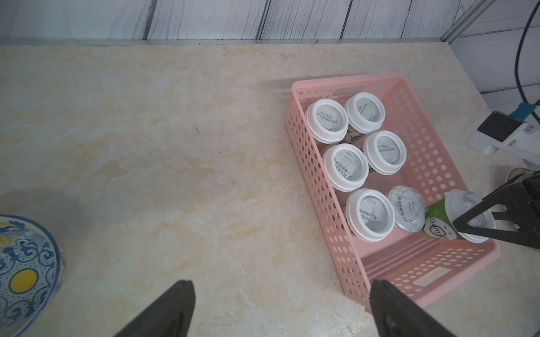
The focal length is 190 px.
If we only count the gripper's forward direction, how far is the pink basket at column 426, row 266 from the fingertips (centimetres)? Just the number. 15.2
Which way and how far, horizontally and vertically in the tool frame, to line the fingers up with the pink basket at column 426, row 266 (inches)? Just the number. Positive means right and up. (9.8, -6.9)
